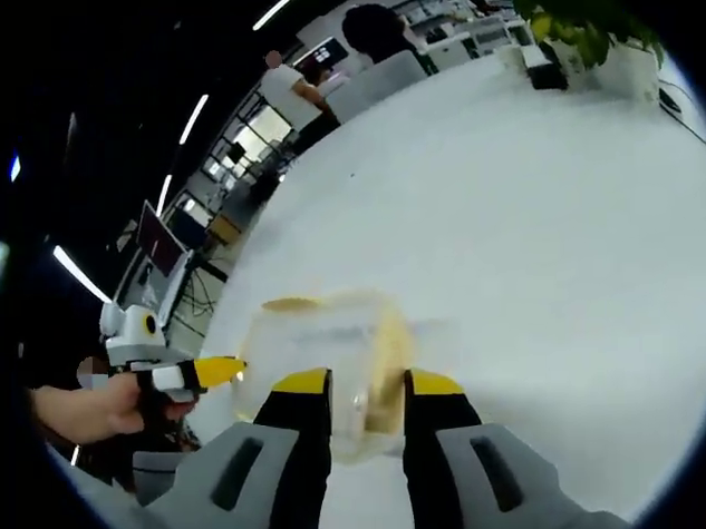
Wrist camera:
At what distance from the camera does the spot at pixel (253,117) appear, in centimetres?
429.2 centimetres
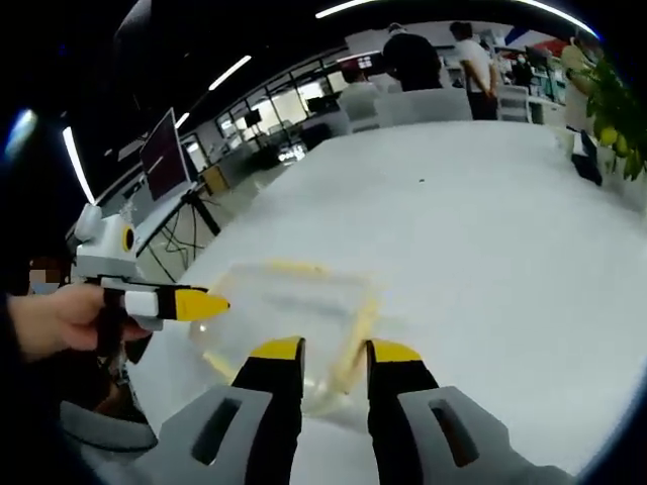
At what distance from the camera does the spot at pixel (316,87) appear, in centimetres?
405.0 centimetres
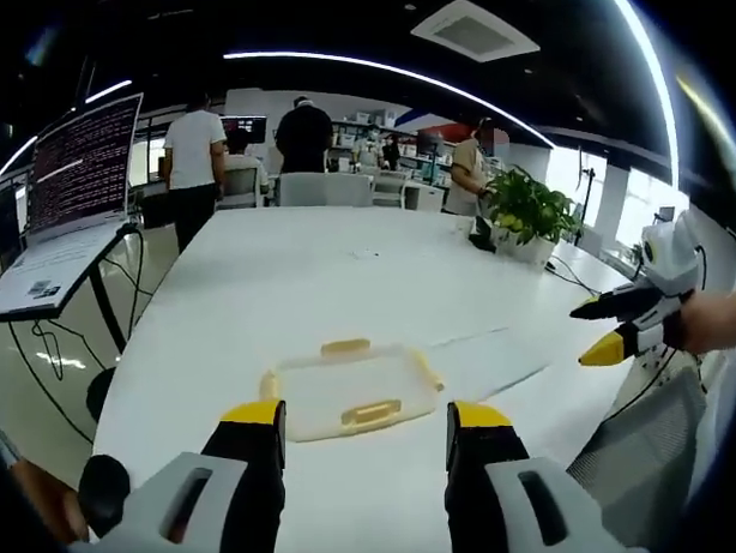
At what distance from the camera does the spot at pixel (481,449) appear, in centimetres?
6.5 centimetres
